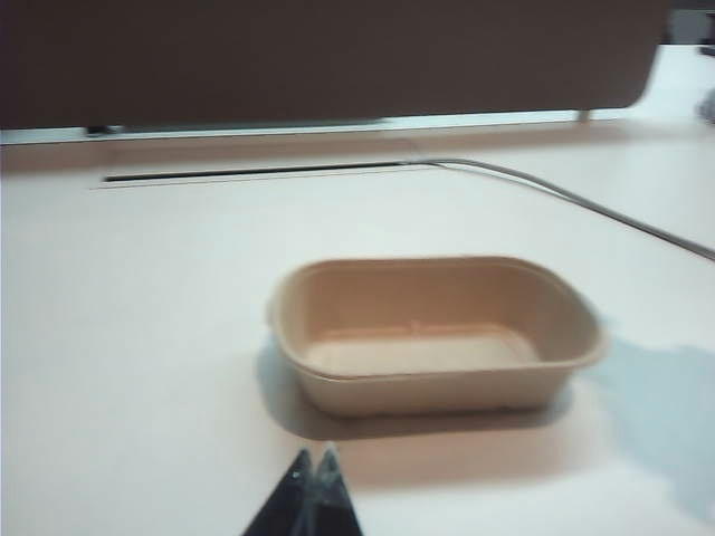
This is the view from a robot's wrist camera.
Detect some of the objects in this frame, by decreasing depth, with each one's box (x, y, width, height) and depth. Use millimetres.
- dark brown panel: [2, 0, 666, 127], 576 mm
- beige cardboard tray: [270, 257, 338, 160], 346 mm

